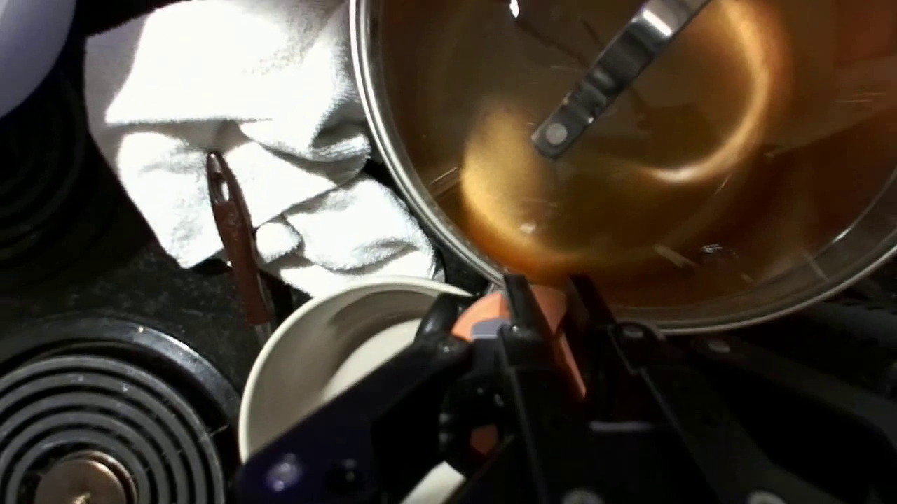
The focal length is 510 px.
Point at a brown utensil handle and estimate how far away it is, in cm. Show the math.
Position in the image: (228, 204)
Edge pixels: (213, 151), (262, 323)
Size in the image = √((262 - 213)² + (323 - 151)²) = 179 px
Physical size ≈ 10.0 cm
Depth = focal length · physical size / size in the image = 510 · 10.0 / 179 = 28.5 cm
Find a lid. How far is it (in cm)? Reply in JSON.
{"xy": [727, 170], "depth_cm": 27.9}
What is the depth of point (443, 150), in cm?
27.5
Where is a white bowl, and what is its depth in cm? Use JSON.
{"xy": [350, 327], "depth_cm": 30.4}
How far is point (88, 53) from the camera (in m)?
0.258
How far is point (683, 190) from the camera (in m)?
0.286
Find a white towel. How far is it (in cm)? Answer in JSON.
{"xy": [219, 75], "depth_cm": 25.5}
